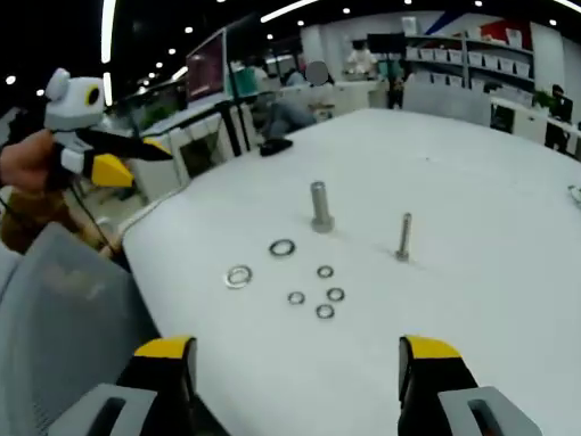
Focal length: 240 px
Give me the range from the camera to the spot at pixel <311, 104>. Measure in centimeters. About 247 cm.
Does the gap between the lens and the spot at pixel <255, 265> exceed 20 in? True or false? False.
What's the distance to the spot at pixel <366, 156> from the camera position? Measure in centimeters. About 54 cm from the camera.
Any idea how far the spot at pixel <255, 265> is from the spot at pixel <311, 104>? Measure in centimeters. About 257 cm, straight-line.
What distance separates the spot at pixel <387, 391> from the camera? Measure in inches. 6 in.
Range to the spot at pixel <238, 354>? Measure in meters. Maybe 0.19 m.
